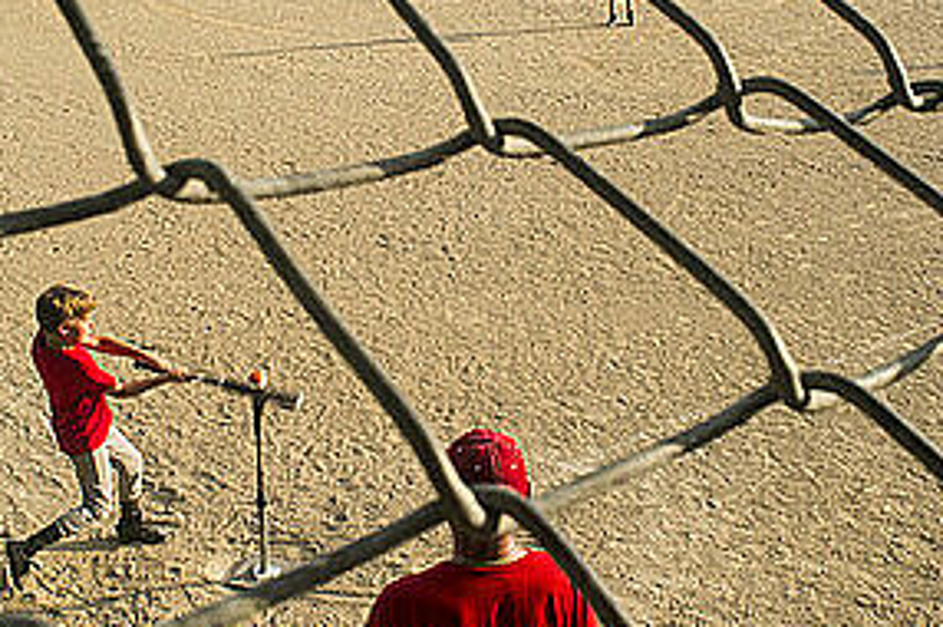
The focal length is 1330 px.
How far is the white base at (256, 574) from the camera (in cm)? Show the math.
Edges: (222, 582), (280, 566)
Real size ≈ 19.3 cm
Apparent size = sqrt((280 - 222)^2 + (582 - 566)^2) = 60 px
Distance from the camera = focal length * real size / apparent size = 1330 * 19.3 / 60 = 427.8 cm
